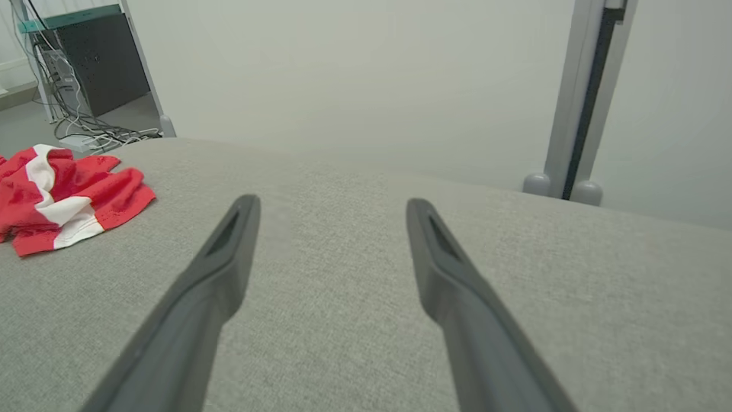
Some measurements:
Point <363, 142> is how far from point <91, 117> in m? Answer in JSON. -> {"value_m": 1.766}
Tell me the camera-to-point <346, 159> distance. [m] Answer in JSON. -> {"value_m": 0.794}
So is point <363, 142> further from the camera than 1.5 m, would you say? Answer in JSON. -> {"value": false}
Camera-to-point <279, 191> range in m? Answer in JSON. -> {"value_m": 0.378}
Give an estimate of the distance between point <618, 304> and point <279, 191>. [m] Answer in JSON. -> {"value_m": 0.289}
